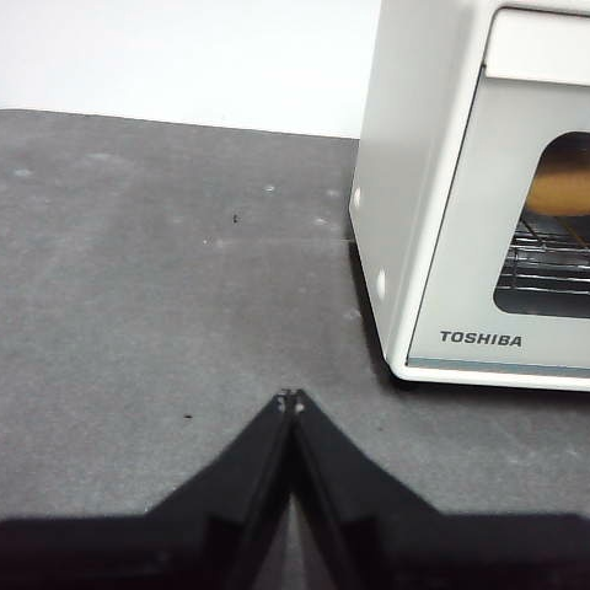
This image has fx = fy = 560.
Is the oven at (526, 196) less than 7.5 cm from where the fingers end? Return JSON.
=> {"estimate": false}
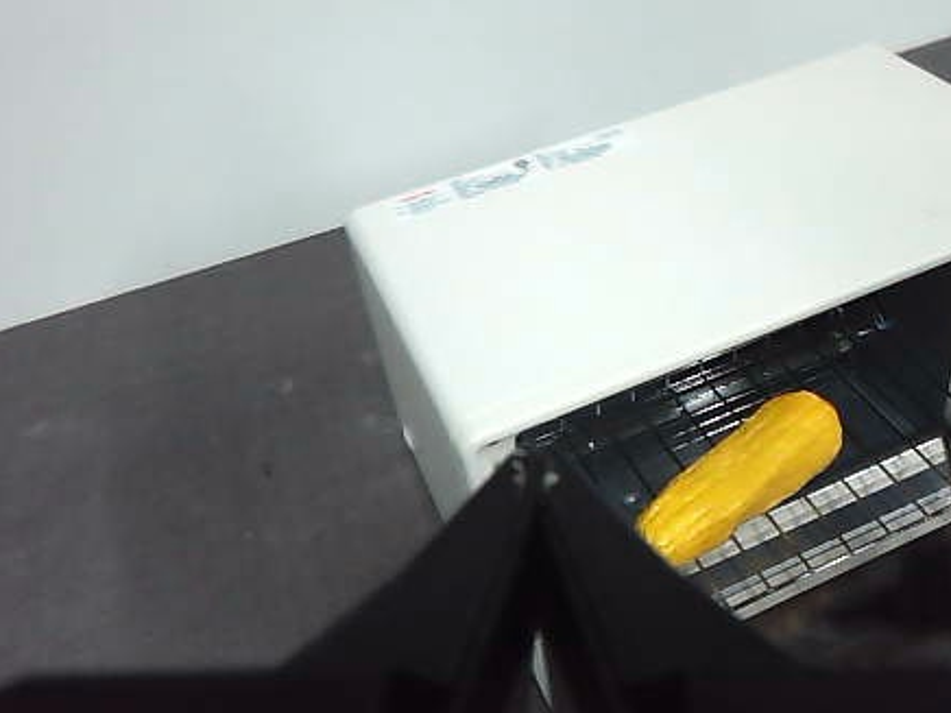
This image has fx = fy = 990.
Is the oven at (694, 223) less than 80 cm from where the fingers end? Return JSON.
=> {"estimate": true}
